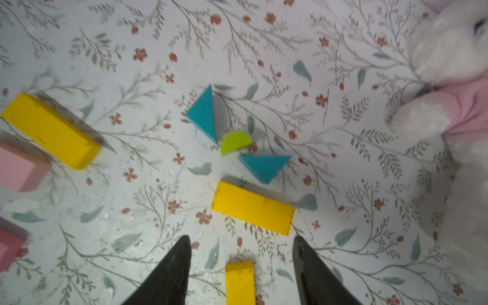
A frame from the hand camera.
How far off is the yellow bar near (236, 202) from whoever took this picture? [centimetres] 18.6 cm.
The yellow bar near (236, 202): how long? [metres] 0.089 m.
